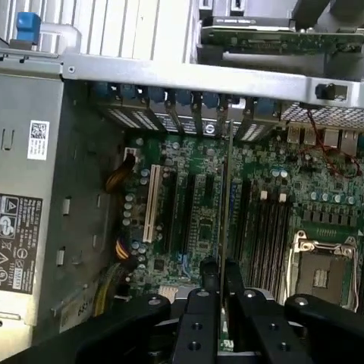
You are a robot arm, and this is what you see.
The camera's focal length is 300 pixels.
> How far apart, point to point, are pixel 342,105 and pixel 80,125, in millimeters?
185 mm.
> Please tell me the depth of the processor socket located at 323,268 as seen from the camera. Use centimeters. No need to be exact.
32 cm.
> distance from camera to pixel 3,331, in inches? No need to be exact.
8 in.
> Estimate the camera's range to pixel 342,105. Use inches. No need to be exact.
7 in.
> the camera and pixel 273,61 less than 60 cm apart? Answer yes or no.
Yes.
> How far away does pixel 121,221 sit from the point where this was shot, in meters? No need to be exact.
0.35 m.
